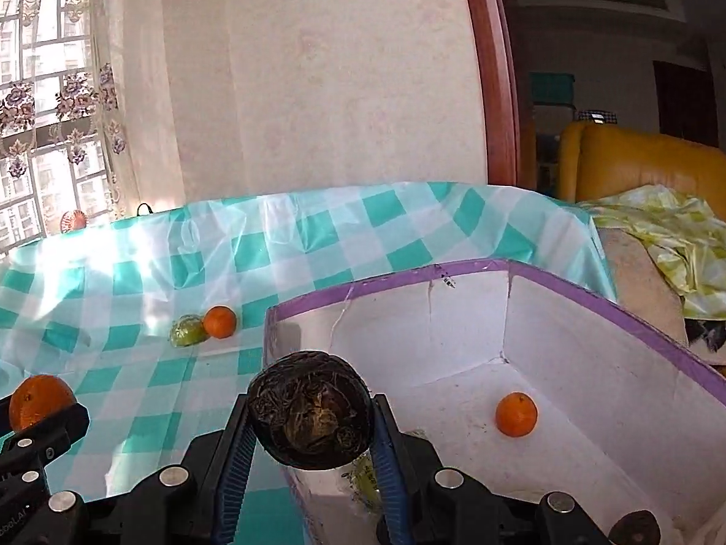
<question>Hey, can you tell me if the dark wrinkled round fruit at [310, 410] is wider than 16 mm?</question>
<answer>yes</answer>
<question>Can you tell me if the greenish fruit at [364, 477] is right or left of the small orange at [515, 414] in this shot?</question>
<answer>left</answer>
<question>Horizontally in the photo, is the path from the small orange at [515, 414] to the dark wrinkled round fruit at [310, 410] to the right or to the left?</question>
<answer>left</answer>
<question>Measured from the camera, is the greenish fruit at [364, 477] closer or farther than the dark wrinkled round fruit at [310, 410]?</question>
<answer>farther</answer>
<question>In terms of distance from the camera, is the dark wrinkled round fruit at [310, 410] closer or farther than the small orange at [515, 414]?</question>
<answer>closer</answer>
